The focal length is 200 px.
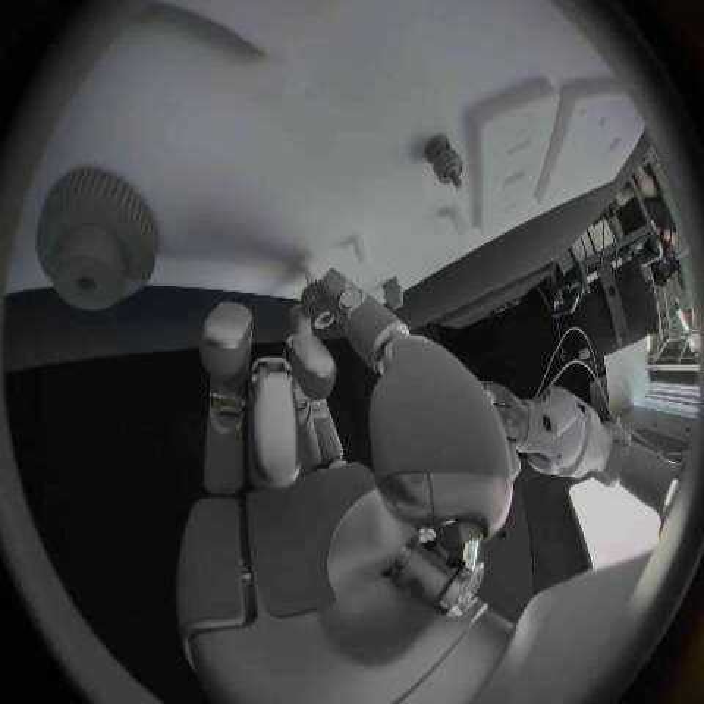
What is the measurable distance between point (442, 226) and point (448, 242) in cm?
3.4

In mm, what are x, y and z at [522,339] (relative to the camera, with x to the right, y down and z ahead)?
(2104, -123, 1792)

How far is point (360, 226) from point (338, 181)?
0.125 feet

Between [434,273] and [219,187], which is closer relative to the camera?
[219,187]

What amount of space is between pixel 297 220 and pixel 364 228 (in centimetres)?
4.6

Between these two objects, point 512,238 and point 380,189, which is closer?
point 380,189

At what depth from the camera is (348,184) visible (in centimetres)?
8.6

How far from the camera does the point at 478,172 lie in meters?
0.082

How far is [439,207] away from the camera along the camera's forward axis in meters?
0.117

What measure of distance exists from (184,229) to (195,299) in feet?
0.231

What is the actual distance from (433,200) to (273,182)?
0.327ft

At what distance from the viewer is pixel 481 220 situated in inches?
5.16

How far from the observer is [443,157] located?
0.068m

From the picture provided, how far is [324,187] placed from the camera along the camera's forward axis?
0.084m

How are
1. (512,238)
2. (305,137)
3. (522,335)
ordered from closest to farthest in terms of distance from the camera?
(305,137), (512,238), (522,335)

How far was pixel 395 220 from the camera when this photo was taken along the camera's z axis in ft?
0.400

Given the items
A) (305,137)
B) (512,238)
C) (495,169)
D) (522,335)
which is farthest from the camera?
(522,335)

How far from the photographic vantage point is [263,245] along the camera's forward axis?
0.344 feet

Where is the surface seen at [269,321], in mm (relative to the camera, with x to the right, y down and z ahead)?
(-88, -28, 219)

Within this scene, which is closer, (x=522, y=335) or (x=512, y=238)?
(x=512, y=238)

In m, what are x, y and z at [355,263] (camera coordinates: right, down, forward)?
(0.009, -0.059, 0.159)

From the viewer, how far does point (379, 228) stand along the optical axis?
0.125 metres

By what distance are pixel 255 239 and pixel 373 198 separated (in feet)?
0.225
